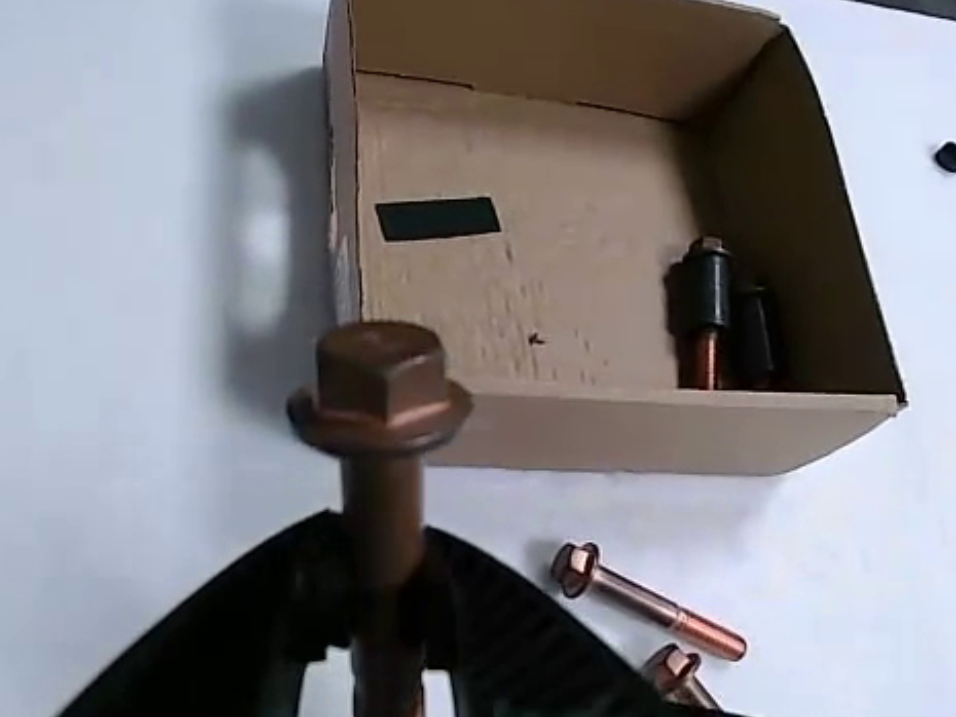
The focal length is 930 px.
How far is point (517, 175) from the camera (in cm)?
40.3
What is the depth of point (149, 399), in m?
0.315
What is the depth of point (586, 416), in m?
0.296
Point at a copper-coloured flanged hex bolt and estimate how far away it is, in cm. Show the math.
Position in the image: (576, 568)
Edges: (556, 555), (721, 659)
Apparent size = √((721 - 556)² + (659 - 555)²) = 195 px
Physical size ≈ 7.2 cm
Distance from the camera = focal length · physical size / apparent size = 930 · 7.2 / 195 = 34.3 cm
